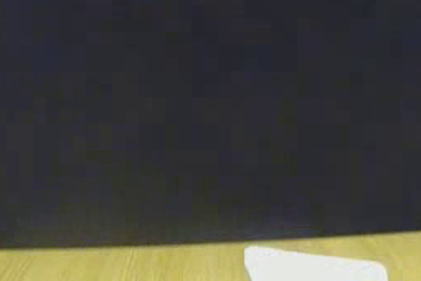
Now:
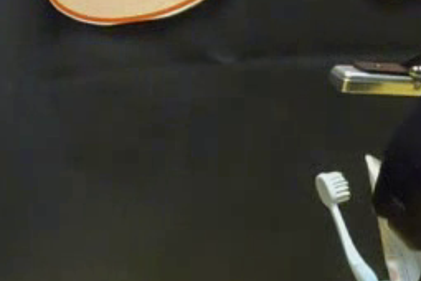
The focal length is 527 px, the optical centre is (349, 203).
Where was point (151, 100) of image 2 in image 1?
out of view
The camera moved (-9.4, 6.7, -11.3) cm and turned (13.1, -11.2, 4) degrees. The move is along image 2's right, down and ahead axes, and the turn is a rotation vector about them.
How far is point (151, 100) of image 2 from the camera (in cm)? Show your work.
Match in image 1: out of view, so can't triangulate
Depth: about 59.6 cm
